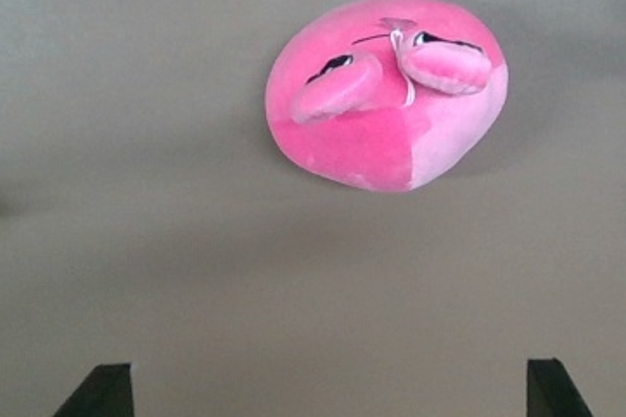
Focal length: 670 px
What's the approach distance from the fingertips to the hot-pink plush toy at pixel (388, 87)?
Around 28.6 centimetres to go.
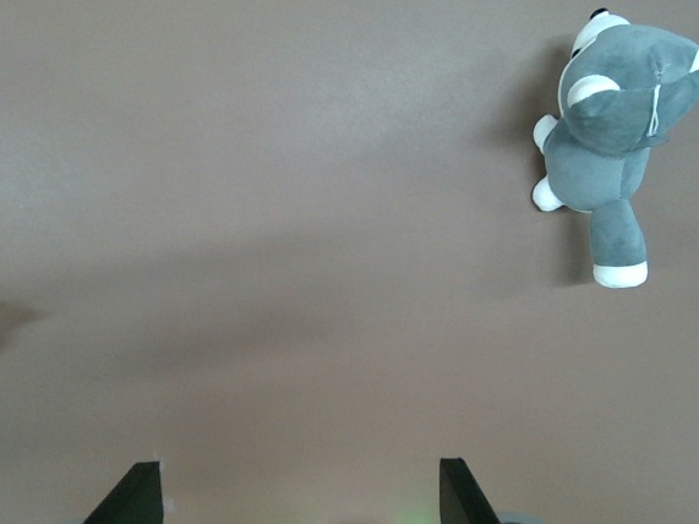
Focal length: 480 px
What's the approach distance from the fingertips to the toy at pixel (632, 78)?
Around 26.8 centimetres to go.
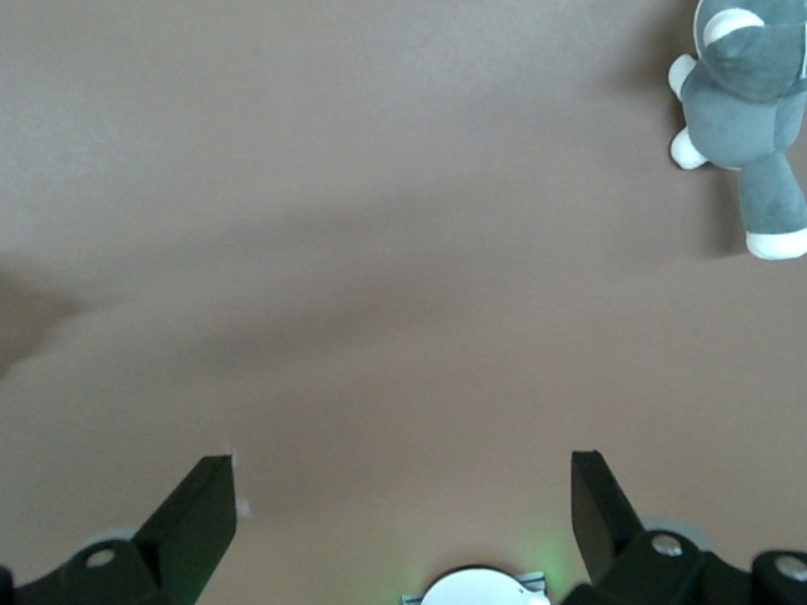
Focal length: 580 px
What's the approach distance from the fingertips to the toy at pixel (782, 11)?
Around 27.4 centimetres to go.
